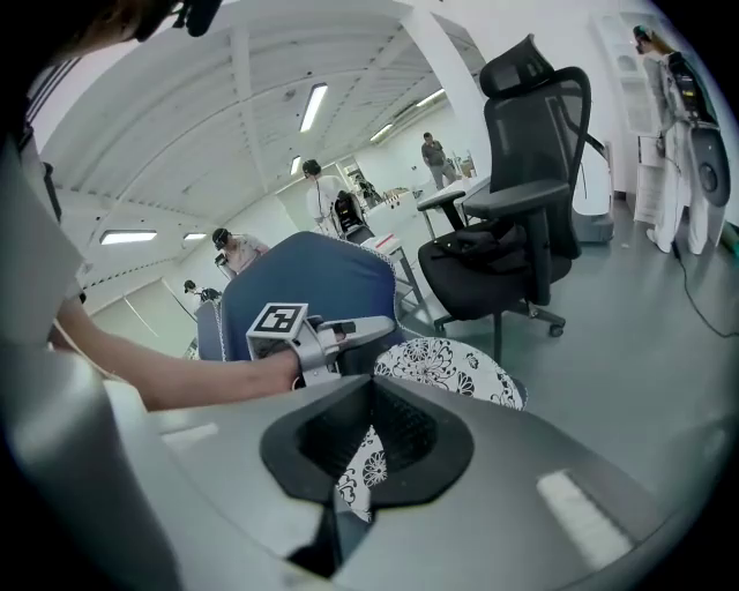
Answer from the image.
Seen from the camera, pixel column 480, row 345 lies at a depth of 0.746 meters.
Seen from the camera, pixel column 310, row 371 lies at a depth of 0.173 meters.
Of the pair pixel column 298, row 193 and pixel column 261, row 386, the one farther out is pixel column 298, row 193.
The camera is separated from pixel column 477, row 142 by 1.138 meters.
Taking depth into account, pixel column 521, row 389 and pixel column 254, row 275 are 0.583 meters apart.
